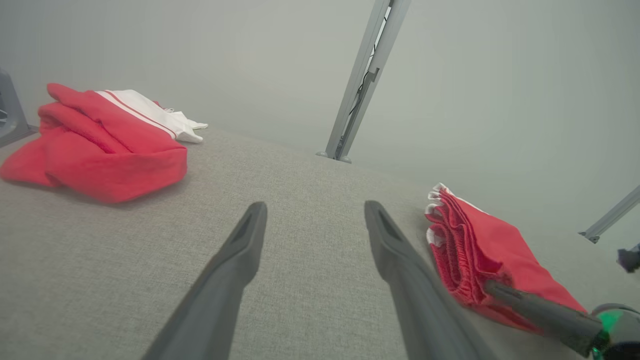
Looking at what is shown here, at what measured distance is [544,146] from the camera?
702 millimetres

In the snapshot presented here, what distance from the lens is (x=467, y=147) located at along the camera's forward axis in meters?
0.720

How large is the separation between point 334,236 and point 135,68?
0.694 metres

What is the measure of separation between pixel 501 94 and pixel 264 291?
29.21 inches

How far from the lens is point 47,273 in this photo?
6.56 inches

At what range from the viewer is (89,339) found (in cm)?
14.5

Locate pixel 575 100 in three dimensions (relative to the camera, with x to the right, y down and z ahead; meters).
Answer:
(0.679, -0.196, 0.626)

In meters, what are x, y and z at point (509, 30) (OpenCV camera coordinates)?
(0.442, -0.334, 0.556)

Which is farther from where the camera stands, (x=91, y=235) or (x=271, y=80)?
(x=271, y=80)

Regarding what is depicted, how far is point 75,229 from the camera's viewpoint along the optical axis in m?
0.199

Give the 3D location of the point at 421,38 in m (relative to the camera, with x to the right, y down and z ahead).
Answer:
(0.242, -0.321, 0.580)

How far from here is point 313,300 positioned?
0.205 metres

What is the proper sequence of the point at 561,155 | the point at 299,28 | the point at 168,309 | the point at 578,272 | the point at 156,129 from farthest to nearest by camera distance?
the point at 561,155
the point at 299,28
the point at 578,272
the point at 156,129
the point at 168,309

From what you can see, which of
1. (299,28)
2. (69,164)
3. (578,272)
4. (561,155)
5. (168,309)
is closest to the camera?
(168,309)

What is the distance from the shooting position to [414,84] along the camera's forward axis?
637mm

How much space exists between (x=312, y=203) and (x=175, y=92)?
57.6 centimetres

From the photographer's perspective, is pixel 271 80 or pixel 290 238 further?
pixel 271 80

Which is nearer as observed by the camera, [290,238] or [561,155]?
[290,238]

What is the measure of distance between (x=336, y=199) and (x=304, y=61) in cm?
42.0

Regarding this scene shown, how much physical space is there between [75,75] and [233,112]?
431 millimetres

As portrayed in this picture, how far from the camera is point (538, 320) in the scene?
193mm

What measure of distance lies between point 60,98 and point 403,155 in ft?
2.410

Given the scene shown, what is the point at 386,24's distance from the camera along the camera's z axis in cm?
56.7
